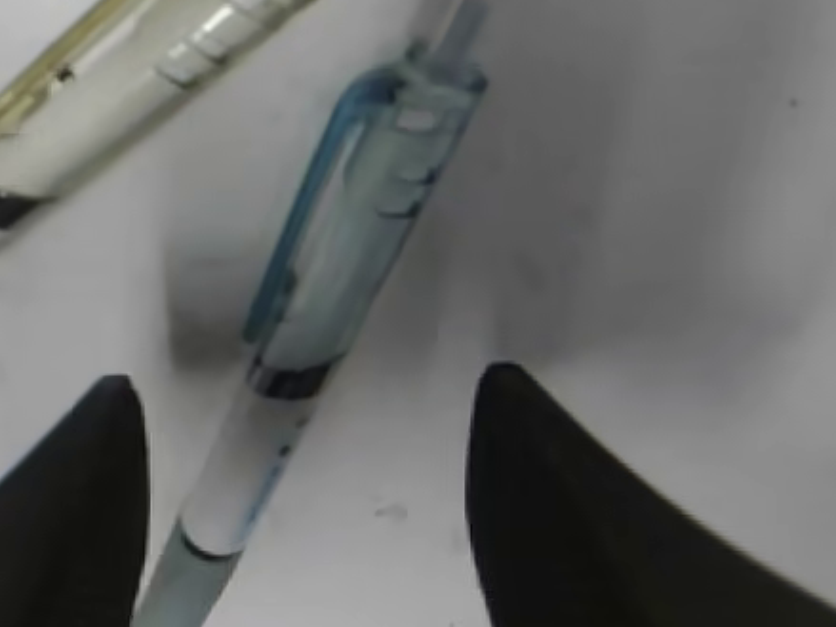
> Would the left-right distance between the olive pen near (71, 109) and the blue pen near (336, 283) start shrinking if the olive pen near (71, 109) rolled toward the right of the picture?
yes
> Suppose wrapping paper unrolled sideways across the frame reached the olive pen near (71, 109) first and the blue pen near (336, 283) second. Which edge, right or left, did it start at?
left
